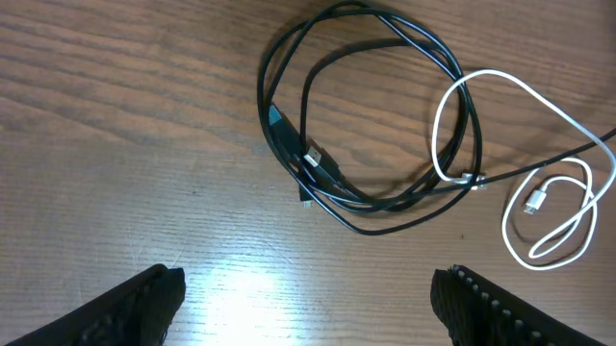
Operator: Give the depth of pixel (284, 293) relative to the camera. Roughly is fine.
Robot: Approximately 26 centimeters.
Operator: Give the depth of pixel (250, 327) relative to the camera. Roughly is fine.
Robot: Approximately 26 centimeters.
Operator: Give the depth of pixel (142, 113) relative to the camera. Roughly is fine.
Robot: Approximately 22 centimeters.
